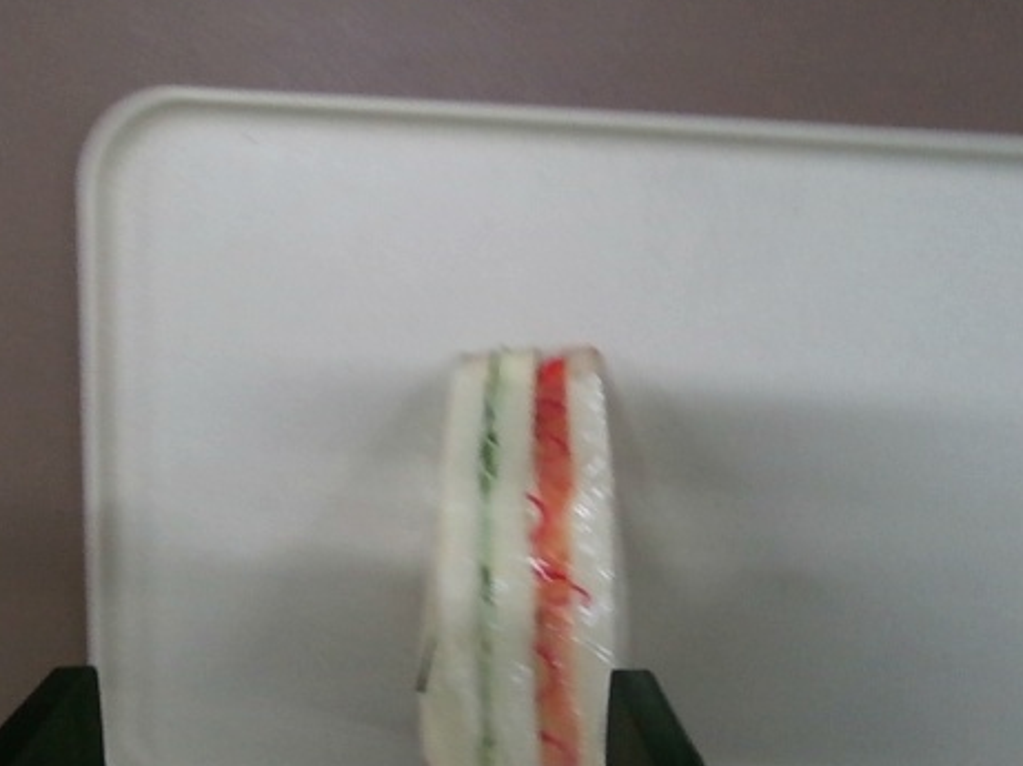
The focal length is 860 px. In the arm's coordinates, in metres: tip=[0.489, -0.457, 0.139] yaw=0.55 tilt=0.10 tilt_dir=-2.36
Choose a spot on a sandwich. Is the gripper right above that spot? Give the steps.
Sandwich: at (522, 593)
Spot straight below the gripper: (427, 478)
Gap right in the image ≈ 0.031 m
Gap up in the image ≈ -0.014 m
Image right, in the arm's axes = (cos(yaw), sin(yaw)) = (cos(0.55), sin(0.55)) = (0.853, 0.523)
Image up, in the arm's axes = (-sin(yaw), cos(yaw)) = (-0.523, 0.853)
Move = gap right × image right + gap up × image up = 0.031 × (0.853, 0.523) + (-0.014) × (-0.523, 0.853) = (0.034, 0.004) m
Goal = tip + move = (0.489, -0.457) + (0.034, 0.004) = (0.523, -0.453) m
Distance to move = √(0.034² + 0.004²) = 0.034 m
Lined up (within 0.02 m)? 0.034 ≥ 0.02, so no
